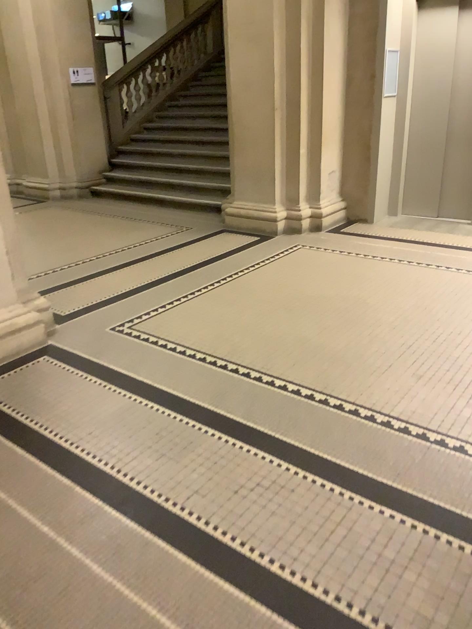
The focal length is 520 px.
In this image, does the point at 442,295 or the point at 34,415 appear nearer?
the point at 34,415

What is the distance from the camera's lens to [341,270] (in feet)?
14.6

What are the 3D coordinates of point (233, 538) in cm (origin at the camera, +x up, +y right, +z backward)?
(-80, 0, -182)

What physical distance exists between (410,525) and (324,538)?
0.31m

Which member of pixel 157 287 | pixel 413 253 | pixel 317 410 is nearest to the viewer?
pixel 317 410

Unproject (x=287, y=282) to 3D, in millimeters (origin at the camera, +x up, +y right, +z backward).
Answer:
(201, 423, -4203)

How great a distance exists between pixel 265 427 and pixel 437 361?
3.70 feet

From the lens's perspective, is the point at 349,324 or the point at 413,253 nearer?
the point at 349,324

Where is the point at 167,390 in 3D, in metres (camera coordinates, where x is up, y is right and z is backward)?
(-0.44, -0.36, -2.76)

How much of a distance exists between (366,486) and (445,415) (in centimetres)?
65

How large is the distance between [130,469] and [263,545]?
0.68 metres

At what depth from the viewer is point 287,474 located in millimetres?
2121

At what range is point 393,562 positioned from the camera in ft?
5.56

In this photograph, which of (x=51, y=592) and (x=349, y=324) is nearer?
(x=51, y=592)

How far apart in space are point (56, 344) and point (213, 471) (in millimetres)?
1633

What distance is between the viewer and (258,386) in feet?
9.07

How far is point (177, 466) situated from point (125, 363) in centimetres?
100

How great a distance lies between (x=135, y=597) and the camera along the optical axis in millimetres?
1628

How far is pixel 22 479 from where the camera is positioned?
216 cm

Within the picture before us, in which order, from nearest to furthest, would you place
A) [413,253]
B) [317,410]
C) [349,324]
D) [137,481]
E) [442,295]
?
1. [137,481]
2. [317,410]
3. [349,324]
4. [442,295]
5. [413,253]

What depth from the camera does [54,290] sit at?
4.24 meters

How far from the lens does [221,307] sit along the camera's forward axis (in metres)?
3.76

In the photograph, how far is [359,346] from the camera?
123 inches
